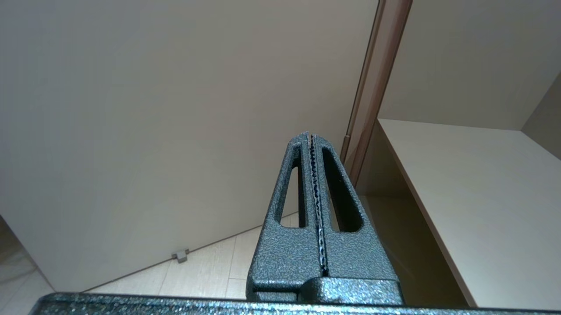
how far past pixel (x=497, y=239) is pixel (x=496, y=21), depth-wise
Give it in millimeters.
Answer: 217 mm
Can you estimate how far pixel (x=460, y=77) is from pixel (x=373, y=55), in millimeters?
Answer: 264 mm
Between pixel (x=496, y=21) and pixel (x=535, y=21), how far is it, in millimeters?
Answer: 94 mm
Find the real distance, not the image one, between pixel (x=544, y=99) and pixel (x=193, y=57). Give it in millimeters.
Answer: 982 mm
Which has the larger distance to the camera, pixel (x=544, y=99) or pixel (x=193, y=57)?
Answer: Pixel (x=544, y=99)
